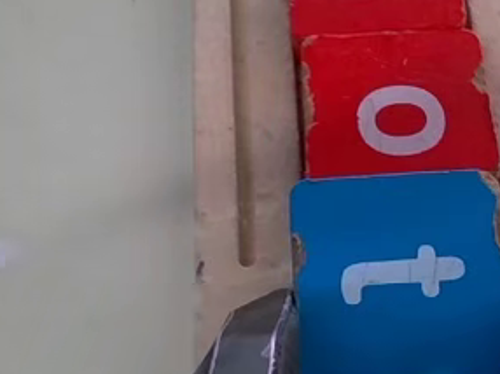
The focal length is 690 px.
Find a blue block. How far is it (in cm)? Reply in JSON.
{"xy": [404, 289], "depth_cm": 9.5}
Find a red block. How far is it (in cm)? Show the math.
Position in the image: (394, 102)
Edge pixels: (305, 107), (488, 99)
Size in pixels = √((488 - 305)² + (107 - 99)²) = 183 px
True size ≈ 3.0 cm
Depth = focal length × true size / size in pixels = 690 × 3.0 / 183 = 11.3 cm
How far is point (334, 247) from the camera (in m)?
0.098
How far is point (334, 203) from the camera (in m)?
0.101
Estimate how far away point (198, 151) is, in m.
0.122
